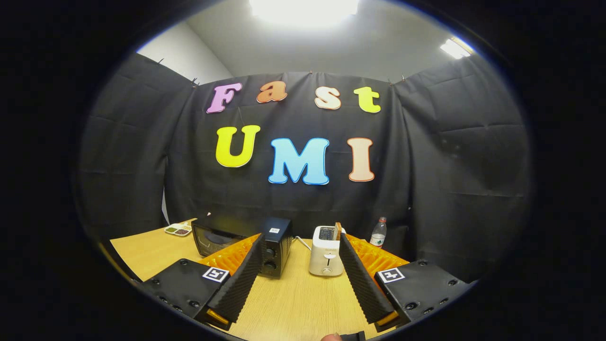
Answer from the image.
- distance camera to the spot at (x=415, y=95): 756 millimetres
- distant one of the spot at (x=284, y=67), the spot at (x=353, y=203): The spot at (x=284, y=67)
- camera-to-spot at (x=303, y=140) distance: 885 millimetres
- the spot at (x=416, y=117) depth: 773 millimetres
